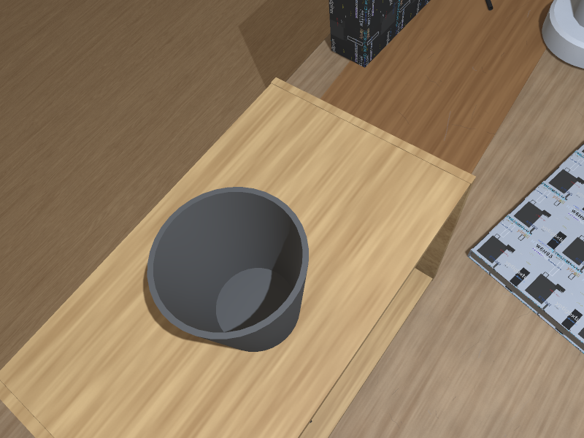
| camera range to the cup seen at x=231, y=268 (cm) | 30.5 |
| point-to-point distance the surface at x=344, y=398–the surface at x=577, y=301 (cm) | 23.3 |
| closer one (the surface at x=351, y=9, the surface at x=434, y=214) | surface at x=434, y=214 |
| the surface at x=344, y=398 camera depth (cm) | 44.3 |
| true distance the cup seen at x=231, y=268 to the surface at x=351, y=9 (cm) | 39.6 |
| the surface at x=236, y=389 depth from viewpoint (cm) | 28.3 |
